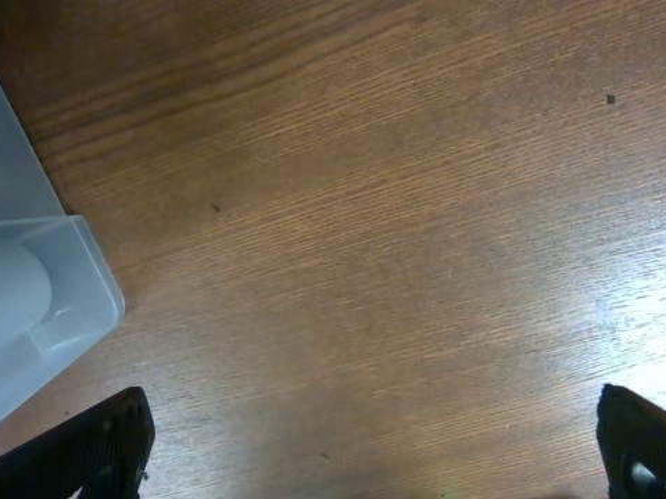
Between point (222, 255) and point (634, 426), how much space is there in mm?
237

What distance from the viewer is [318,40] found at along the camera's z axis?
24.0 cm

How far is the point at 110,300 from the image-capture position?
294 mm

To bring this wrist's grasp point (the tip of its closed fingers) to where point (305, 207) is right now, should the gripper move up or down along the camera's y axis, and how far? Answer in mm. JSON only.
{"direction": "up", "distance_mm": 59}

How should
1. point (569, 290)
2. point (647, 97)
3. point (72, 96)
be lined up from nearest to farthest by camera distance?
point (647, 97)
point (569, 290)
point (72, 96)

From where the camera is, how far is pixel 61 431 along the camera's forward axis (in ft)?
0.248

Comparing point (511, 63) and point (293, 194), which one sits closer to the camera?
point (511, 63)

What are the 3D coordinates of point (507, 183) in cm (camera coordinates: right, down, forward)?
(9.5, -3.6, 24.0)

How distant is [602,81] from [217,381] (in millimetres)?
287

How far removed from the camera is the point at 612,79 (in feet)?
0.718

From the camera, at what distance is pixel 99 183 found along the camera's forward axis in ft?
0.924

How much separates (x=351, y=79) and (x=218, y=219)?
112mm

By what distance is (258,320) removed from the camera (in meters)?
0.285

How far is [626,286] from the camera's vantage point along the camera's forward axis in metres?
0.241

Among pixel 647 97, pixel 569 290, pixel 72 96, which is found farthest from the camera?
pixel 72 96

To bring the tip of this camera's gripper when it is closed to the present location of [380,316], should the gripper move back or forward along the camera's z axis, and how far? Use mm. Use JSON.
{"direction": "forward", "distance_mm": 176}

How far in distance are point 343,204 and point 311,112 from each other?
0.053 m

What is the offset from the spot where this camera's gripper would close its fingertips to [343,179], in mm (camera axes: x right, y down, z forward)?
(0, -74, 160)

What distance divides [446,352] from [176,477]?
212 mm

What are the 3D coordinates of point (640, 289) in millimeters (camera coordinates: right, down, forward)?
(173, 22, 240)

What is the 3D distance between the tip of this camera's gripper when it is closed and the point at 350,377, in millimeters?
195

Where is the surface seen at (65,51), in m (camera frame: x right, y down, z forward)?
(-0.152, -0.113, 0.266)

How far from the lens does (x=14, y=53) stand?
0.271 metres

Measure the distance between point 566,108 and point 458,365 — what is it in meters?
0.157

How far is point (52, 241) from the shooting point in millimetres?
285

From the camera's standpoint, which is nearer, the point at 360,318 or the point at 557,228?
the point at 557,228
